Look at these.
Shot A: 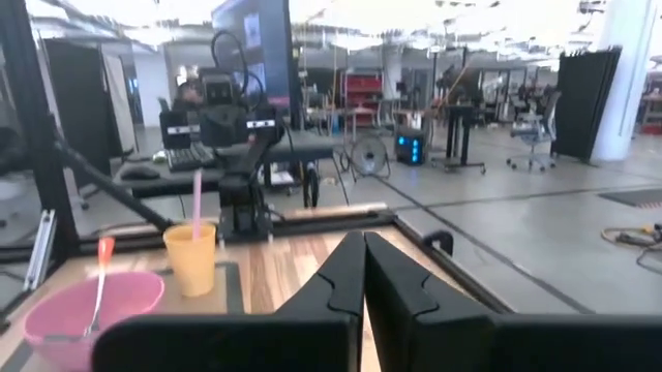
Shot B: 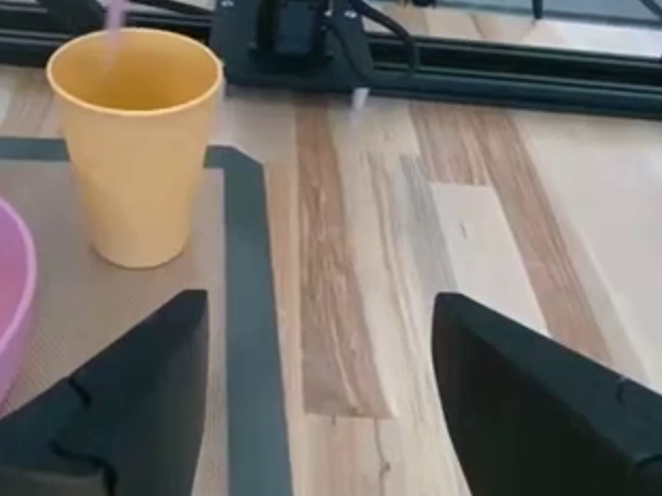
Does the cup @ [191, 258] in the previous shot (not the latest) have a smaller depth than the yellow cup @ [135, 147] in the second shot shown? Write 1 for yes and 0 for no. 0
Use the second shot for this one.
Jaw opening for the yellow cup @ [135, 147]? 0.069 metres
